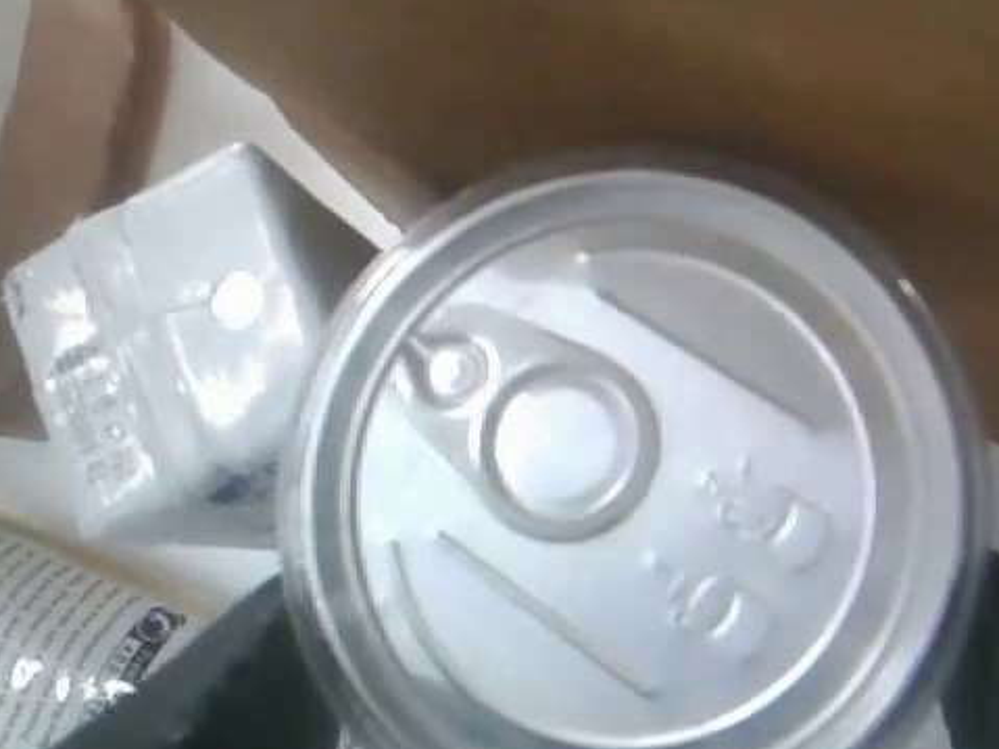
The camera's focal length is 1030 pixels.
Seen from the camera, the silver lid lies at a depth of 0.101 metres.
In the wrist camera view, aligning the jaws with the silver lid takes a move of 0.000 metres right and 0.026 metres up.
